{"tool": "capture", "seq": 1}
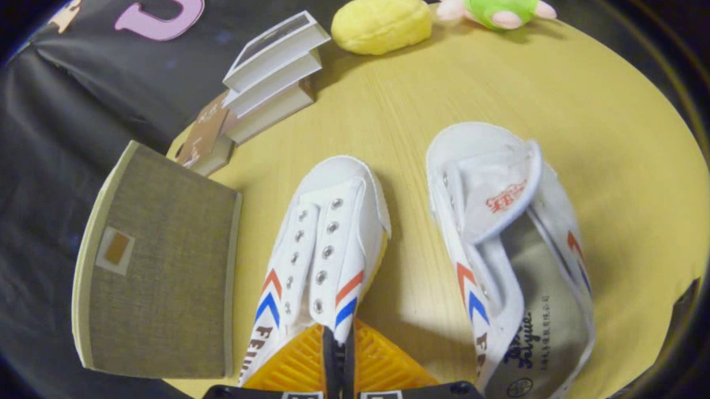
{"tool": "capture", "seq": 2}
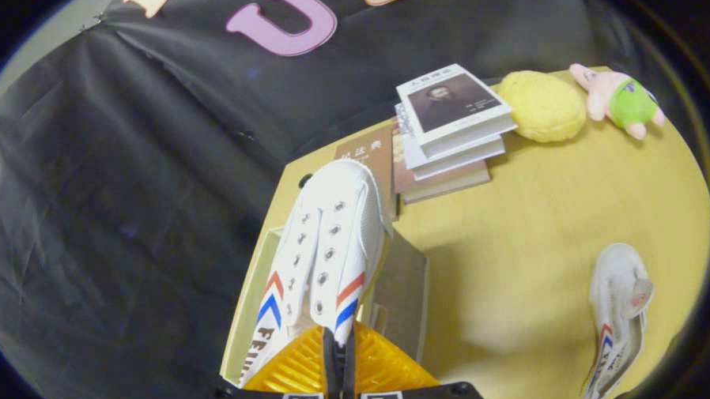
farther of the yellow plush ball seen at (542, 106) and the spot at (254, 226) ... The spot at (254, 226)
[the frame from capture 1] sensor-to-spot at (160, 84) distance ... 63.5cm
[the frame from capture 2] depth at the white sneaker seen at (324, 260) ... 13.9cm
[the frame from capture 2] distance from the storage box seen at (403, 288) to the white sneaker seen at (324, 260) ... 17.6cm
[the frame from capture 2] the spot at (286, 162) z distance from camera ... 104.2cm
